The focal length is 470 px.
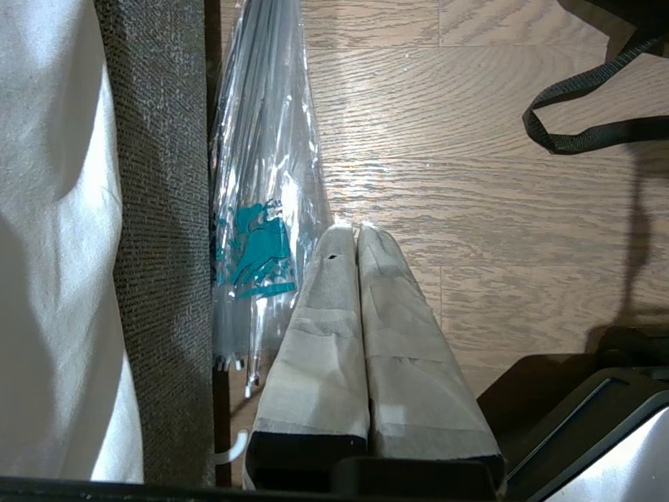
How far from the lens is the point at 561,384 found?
58.0 centimetres

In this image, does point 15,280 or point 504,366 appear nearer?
point 15,280

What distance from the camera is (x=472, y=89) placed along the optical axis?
22.50 inches

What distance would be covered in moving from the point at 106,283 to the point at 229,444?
0.404 meters

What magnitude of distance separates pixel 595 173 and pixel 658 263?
13.4 centimetres

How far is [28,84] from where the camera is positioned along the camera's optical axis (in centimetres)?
18.7

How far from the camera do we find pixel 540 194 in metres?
0.574

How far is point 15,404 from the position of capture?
18.4 centimetres

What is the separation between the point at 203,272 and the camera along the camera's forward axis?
16.97 inches

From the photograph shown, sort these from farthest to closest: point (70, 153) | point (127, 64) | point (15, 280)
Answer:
point (127, 64) → point (70, 153) → point (15, 280)

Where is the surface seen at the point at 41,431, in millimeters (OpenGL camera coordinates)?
(-129, -80, -196)

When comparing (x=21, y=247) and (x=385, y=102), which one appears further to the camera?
(x=385, y=102)

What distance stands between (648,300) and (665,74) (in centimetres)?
26.9

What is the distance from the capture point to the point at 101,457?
0.235 m

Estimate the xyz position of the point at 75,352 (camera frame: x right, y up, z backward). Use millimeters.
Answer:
(-123, -48, -214)

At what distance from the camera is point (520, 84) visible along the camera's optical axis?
571mm

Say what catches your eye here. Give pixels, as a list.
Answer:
- long clear bag (259, 210)

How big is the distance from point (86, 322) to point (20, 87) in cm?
10.8
